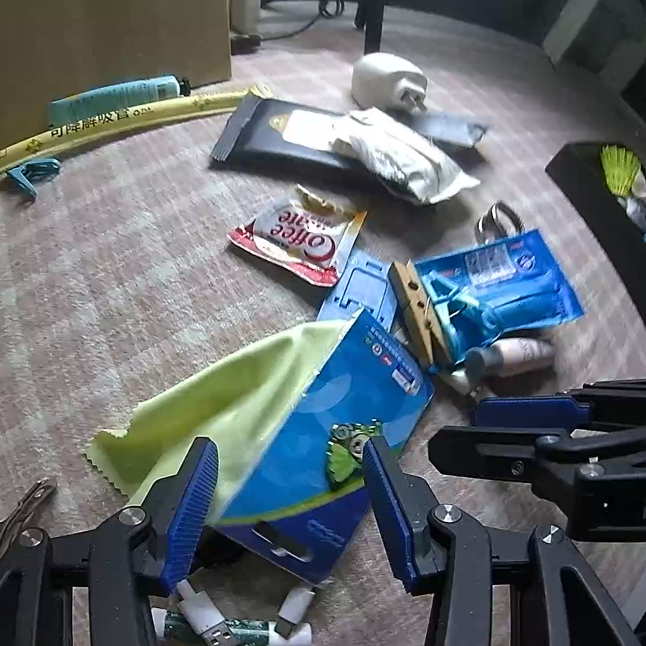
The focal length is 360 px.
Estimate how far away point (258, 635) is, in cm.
11.5
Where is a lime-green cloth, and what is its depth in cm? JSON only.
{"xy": [240, 398], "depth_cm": 13.8}
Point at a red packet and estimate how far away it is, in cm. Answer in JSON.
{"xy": [305, 234], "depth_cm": 18.4}
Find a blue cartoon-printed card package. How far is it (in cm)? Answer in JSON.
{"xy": [302, 502], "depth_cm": 12.7}
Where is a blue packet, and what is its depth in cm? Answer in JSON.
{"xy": [507, 285], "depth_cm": 18.3}
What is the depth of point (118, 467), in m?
0.140
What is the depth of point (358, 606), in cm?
13.6
